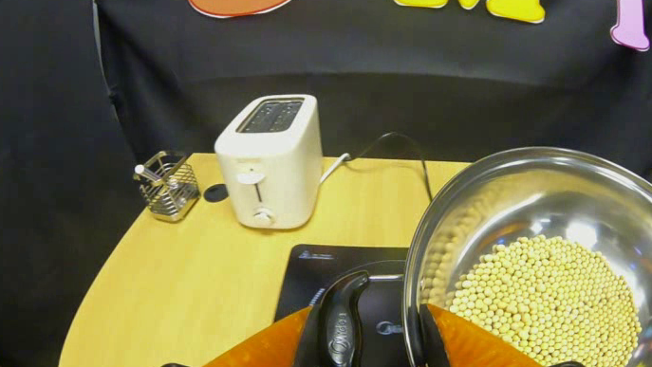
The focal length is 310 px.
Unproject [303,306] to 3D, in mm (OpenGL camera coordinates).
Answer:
(-28, -145, -292)

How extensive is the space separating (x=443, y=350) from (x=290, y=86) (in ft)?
1.98

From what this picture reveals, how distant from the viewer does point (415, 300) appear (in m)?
0.12

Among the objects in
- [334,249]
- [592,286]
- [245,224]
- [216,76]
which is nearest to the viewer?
[592,286]

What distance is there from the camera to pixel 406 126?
629 mm

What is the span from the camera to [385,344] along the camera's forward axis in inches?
9.55

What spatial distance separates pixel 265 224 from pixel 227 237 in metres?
0.07

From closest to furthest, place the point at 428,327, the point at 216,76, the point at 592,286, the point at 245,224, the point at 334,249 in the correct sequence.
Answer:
the point at 428,327 → the point at 592,286 → the point at 334,249 → the point at 245,224 → the point at 216,76

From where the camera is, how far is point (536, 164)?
0.581ft

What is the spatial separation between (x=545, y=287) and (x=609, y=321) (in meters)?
0.07

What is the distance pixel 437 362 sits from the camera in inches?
3.12

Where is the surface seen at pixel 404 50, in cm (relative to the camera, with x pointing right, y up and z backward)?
(14.8, 30.2, -53.8)

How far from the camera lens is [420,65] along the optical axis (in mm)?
552

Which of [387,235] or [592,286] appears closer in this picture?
[592,286]

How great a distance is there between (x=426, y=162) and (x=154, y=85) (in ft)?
2.16

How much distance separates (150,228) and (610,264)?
0.60 meters

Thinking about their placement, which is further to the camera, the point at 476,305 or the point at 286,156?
the point at 286,156

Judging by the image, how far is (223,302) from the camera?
1.089ft

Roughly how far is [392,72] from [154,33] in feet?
1.80

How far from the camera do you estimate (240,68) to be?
1.907 ft

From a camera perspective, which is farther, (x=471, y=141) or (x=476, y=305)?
(x=471, y=141)

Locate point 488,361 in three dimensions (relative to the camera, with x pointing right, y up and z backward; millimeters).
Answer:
(49, -67, -72)

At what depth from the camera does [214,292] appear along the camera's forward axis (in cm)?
34.5
